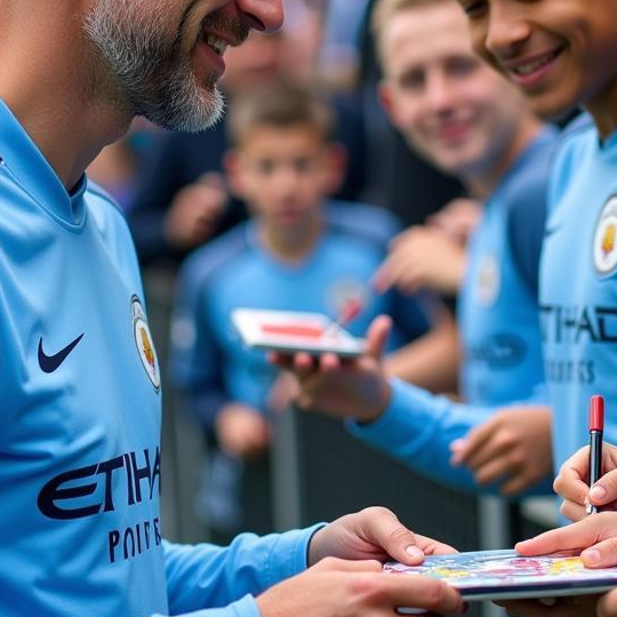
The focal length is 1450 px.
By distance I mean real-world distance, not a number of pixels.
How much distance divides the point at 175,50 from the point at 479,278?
1725mm

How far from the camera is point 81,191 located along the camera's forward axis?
232 centimetres

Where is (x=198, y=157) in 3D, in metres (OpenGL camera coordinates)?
(-0.53, 0.72, -6.95)

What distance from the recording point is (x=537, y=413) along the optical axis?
307cm

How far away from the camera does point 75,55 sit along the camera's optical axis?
2208mm

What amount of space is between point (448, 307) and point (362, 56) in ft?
5.54

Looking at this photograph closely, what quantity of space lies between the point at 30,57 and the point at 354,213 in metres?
3.82

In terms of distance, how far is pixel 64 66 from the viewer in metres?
2.21

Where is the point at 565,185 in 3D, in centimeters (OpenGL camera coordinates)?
(54, 26, -303)

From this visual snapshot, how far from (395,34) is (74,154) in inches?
85.4

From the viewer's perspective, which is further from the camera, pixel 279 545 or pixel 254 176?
pixel 254 176

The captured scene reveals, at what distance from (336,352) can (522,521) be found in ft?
2.10

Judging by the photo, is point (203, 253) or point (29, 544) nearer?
point (29, 544)

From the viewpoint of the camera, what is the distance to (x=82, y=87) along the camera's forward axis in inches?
88.1

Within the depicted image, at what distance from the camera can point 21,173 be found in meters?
2.12

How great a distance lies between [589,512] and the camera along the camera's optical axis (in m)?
2.05

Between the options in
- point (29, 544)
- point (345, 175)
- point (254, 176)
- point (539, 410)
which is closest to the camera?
point (29, 544)

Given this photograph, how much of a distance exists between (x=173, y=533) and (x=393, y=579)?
5.61 metres

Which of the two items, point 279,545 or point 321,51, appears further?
point 321,51

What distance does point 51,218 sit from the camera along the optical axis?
215cm

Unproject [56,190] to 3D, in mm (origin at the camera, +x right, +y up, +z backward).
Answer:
(-376, 177, -2185)

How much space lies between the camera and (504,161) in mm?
4075

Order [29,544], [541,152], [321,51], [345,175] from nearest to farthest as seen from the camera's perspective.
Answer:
[29,544] < [541,152] < [345,175] < [321,51]
